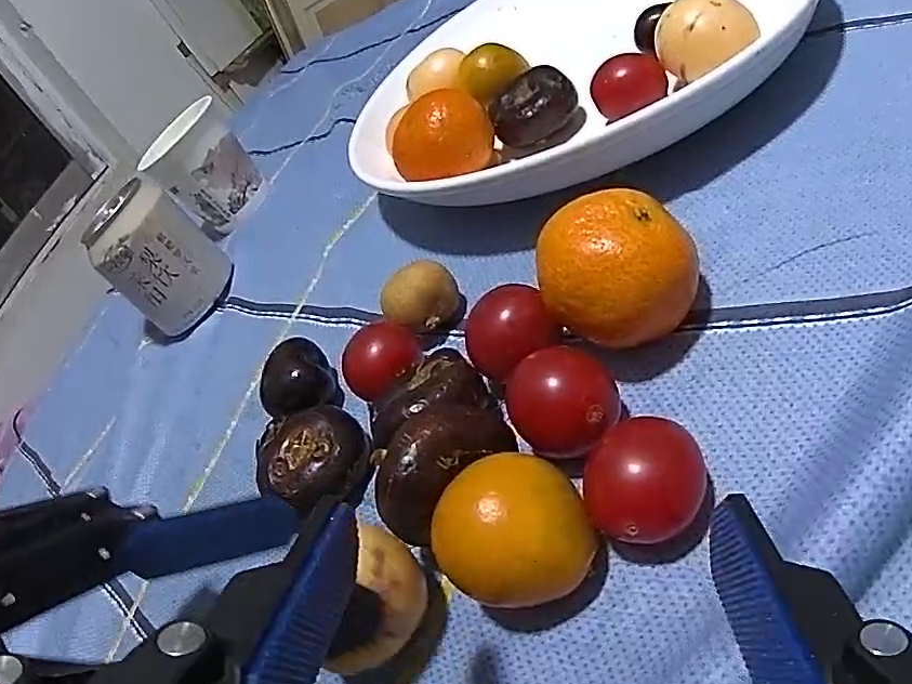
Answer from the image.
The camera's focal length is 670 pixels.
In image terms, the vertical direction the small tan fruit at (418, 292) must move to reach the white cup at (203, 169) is up.
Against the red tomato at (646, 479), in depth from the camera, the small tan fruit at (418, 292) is farther.
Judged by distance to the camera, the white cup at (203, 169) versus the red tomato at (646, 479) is farther.
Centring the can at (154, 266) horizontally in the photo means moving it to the right.
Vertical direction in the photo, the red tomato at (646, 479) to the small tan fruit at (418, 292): up.
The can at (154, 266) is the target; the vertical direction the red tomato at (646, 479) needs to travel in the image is up.
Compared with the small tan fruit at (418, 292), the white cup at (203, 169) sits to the left in the photo.
